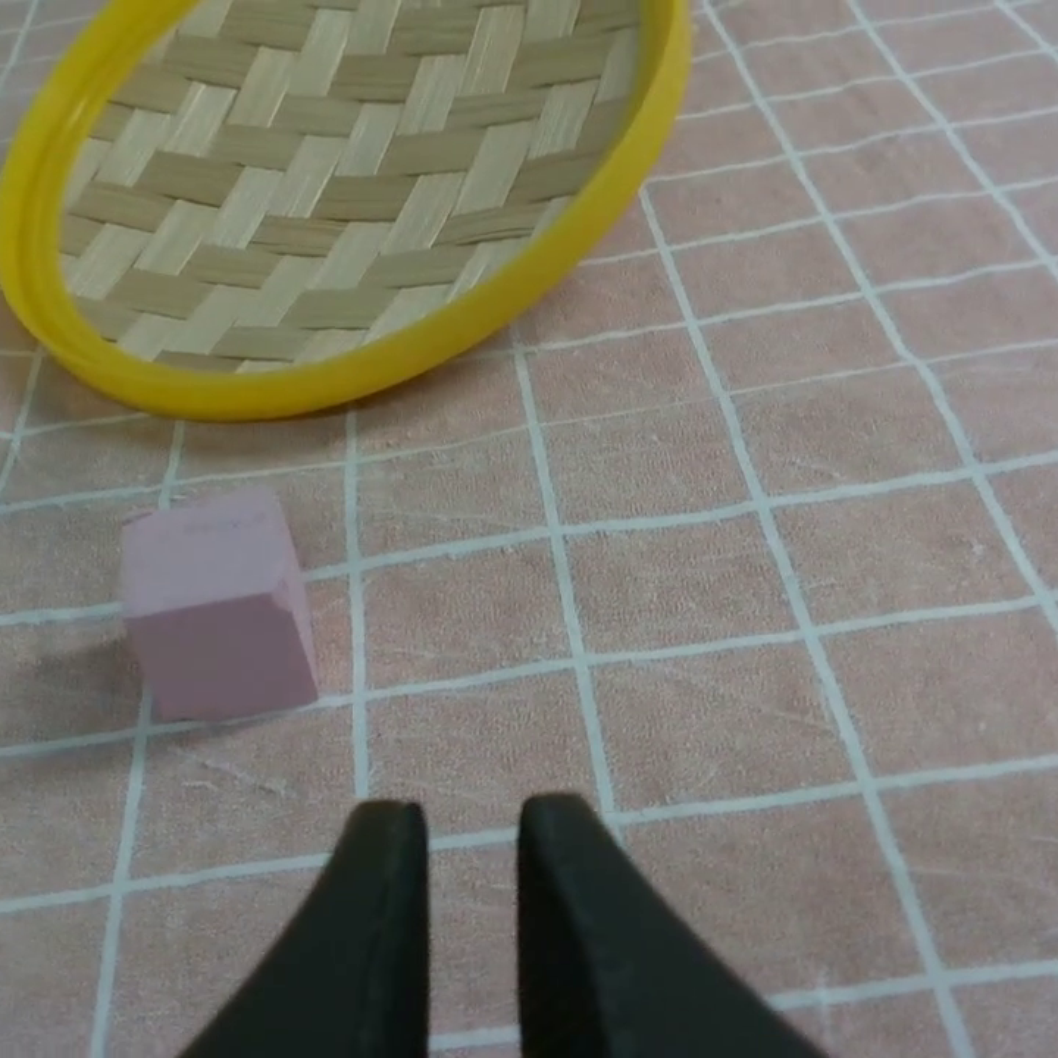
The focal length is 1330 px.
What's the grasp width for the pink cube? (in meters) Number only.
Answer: 0.036
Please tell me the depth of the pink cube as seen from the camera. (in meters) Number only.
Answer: 0.264
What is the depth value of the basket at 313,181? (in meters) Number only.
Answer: 0.424
